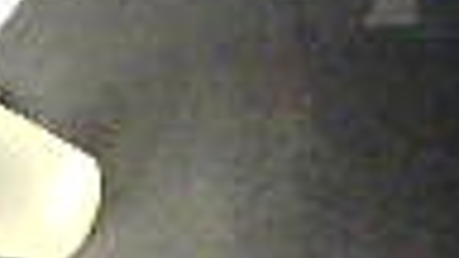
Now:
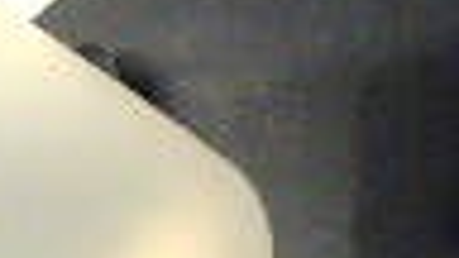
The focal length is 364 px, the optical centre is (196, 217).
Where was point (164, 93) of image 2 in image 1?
[9, 99]
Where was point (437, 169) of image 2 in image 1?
[129, 53]
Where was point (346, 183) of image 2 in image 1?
[81, 95]
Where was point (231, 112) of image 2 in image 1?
[37, 89]
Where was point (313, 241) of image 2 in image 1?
hidden
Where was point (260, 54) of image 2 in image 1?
[58, 45]
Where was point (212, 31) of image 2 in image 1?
[40, 45]
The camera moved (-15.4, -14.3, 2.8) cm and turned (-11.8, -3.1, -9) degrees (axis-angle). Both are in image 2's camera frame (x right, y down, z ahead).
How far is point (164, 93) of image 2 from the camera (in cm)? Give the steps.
Match in image 1: (9, 99)
Lens distortion: too large to triangulate
Depth ≈ 36.7 cm
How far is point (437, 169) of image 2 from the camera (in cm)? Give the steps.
Match in image 1: (129, 53)
Lens distortion: too large to triangulate
Depth ≈ 19.0 cm
